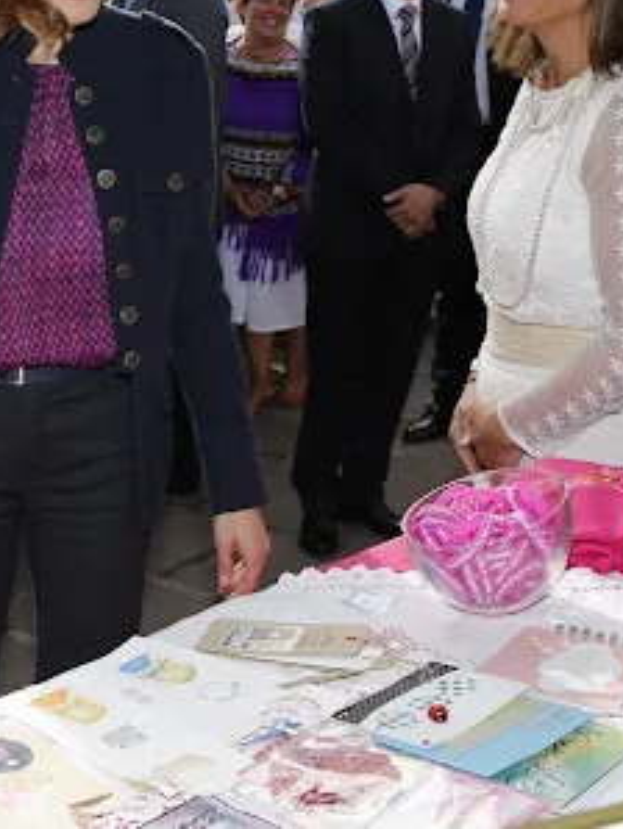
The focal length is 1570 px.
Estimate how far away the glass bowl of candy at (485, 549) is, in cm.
190.6
